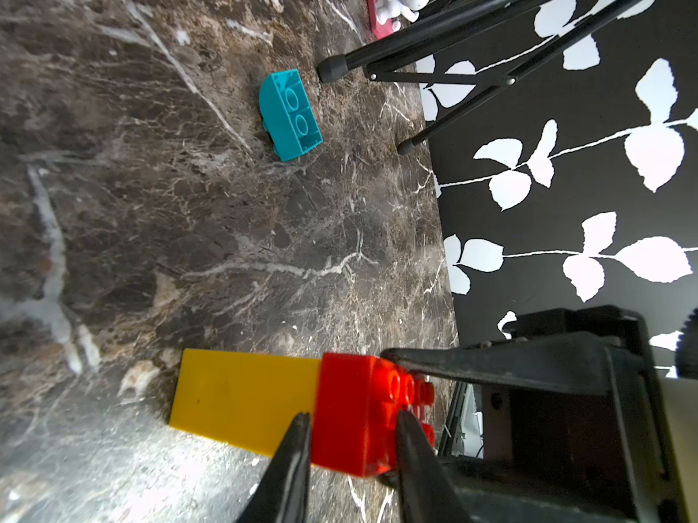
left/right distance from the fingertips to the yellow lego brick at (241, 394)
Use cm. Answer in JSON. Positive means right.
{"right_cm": -4.1}
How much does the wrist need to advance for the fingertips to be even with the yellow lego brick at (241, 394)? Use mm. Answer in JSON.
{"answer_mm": 18}
